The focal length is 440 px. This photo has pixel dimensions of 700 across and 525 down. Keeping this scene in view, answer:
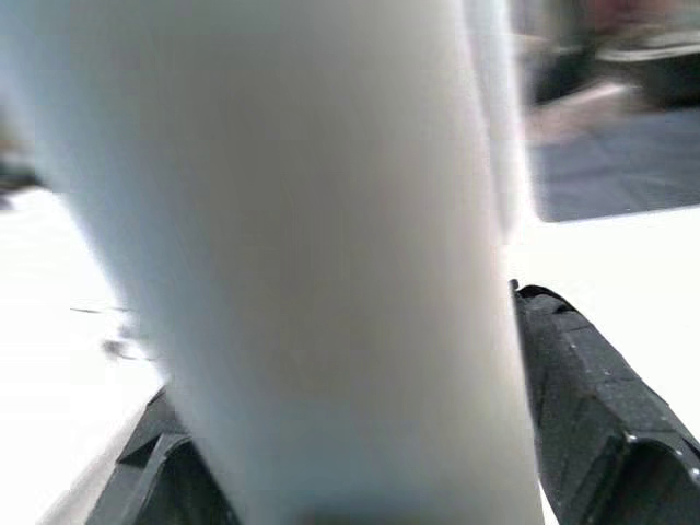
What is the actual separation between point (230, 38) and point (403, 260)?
0.04 meters

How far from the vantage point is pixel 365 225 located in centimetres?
6.1

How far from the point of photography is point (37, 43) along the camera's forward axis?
63mm

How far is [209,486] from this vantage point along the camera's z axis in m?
0.06

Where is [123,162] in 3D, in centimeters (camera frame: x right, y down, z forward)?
(-3.3, -1.4, 6.5)

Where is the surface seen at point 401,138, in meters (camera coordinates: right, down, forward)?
(0.007, -0.016, 0.060)

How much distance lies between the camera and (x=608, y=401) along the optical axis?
61 millimetres

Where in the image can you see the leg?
[327,220]

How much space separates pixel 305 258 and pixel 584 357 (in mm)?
45

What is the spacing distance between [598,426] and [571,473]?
0.01 metres

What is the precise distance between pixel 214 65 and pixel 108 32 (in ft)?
0.05

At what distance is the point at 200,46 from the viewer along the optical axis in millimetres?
60

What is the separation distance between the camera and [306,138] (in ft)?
0.20

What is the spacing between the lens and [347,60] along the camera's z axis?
6.1 centimetres

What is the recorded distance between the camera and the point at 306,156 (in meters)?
0.06
